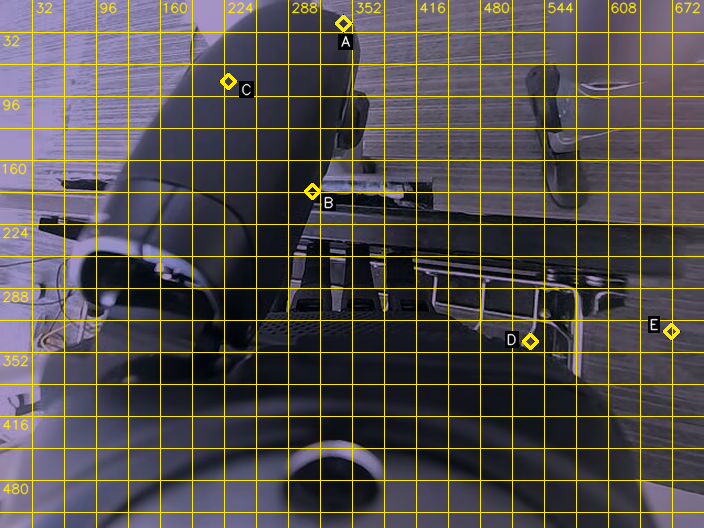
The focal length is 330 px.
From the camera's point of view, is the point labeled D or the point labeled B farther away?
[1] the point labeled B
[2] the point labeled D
[2] the point labeled D

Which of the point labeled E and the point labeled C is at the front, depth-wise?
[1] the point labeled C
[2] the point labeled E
[1] the point labeled C

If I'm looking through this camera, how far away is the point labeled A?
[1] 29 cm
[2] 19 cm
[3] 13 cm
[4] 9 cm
[4] 9 cm

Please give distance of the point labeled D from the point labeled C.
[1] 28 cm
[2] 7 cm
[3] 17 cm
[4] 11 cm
[1] 28 cm

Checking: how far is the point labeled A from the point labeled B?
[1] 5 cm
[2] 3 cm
[1] 5 cm

